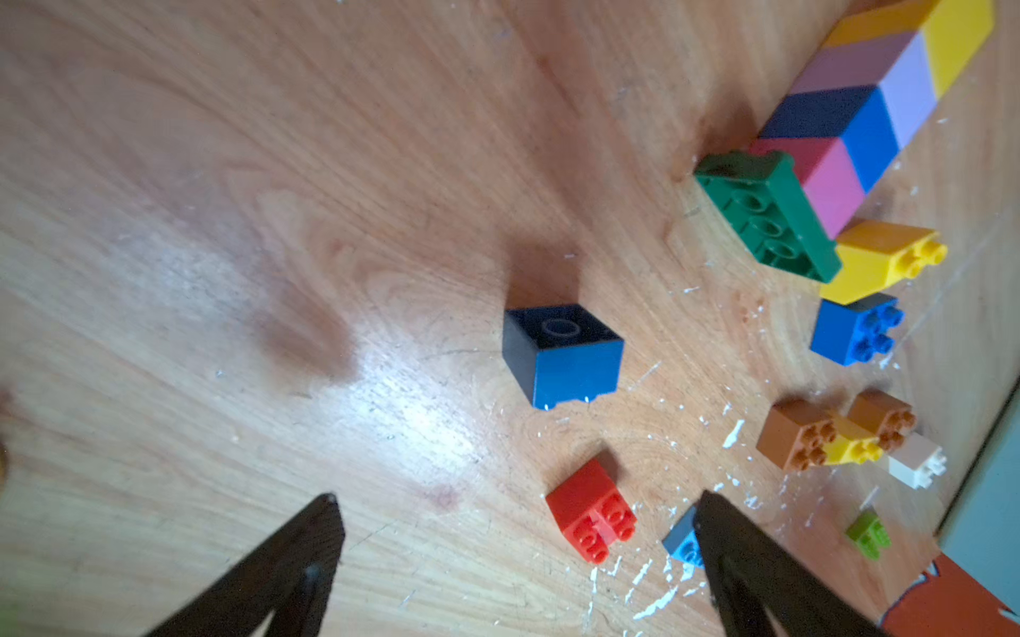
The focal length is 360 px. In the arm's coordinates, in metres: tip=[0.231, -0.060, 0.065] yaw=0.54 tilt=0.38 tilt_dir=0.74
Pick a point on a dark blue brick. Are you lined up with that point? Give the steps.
Dark blue brick: pixel (561, 348)
Going straight down, the gripper lands at: (466, 395)
Offset right in the picture ~ 0.022 m
Offset up in the picture ~ 0.032 m
Picture right, in the arm's axes = (cos(yaw), sin(yaw)) = (cos(0.54), sin(0.54)) = (0.858, 0.514)
Picture up, in the arm's axes = (-sin(yaw), cos(yaw)) = (-0.514, 0.858)
Move = offset right * picture right + offset up * picture up = 0.022 * (0.858, 0.514) + 0.032 * (-0.514, 0.858) = (0.002, 0.039) m
Target = tip + move = (0.231, -0.060) + (0.002, 0.039) = (0.233, -0.021) m
Distance to move = sqrt(0.002**2 + 0.039**2) = 0.039 m
Lined up (within 0.02 m)? 0.039 >= 0.02, so no
